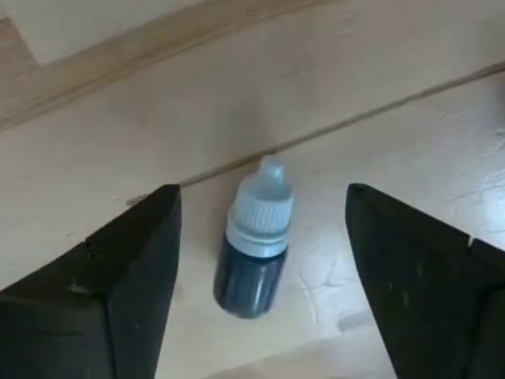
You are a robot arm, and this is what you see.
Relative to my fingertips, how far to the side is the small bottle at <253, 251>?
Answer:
0.5 cm left to line up with the small bottle at <253, 251>.
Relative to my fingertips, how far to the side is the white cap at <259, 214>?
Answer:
0.3 cm left to line up with the white cap at <259, 214>.
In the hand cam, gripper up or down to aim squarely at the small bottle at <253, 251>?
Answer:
Down from the camera's view.
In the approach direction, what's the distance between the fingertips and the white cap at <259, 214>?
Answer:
That'd be 0.5 cm.
